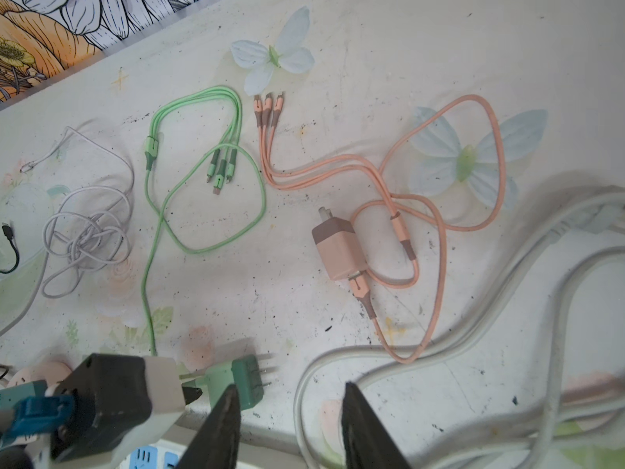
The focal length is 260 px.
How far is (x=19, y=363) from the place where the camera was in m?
0.336

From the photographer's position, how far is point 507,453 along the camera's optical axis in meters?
0.193

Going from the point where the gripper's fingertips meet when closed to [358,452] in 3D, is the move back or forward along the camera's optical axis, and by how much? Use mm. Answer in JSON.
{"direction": "back", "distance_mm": 22}

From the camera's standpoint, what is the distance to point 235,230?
0.292m

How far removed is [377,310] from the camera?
0.243 m

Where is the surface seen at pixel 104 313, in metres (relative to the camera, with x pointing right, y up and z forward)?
(-0.269, -0.095, 0.315)

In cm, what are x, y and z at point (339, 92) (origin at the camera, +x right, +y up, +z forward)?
(2.8, 14.2, 29.3)

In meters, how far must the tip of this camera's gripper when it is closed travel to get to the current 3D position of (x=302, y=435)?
0.183

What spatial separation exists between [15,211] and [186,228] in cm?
35.0

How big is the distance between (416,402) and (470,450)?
0.139 ft

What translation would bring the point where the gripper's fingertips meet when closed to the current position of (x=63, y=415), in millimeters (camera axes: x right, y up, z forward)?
(-102, -20, 10)

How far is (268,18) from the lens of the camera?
0.335 meters

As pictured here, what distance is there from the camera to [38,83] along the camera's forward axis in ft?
1.535

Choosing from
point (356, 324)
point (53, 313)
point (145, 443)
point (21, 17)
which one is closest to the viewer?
point (145, 443)

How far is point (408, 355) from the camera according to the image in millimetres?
228

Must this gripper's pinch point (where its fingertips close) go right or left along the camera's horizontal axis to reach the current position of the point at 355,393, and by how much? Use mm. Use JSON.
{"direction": "right", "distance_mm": 21}

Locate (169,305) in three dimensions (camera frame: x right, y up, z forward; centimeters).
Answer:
(-17.0, -7.8, 29.4)

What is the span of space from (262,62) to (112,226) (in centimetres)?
27.2

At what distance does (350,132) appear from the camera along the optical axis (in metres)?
0.281

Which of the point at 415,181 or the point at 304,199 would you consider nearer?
the point at 415,181

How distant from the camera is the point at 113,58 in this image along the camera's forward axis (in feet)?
1.302

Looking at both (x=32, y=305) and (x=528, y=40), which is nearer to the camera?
(x=528, y=40)

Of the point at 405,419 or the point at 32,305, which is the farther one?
the point at 32,305

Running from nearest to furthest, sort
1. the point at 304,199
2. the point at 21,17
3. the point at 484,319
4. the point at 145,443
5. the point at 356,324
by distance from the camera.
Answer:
the point at 145,443 → the point at 484,319 → the point at 356,324 → the point at 304,199 → the point at 21,17

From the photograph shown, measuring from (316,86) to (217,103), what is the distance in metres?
0.128

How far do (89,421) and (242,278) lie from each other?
0.597 ft

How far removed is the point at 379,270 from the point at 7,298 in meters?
0.551
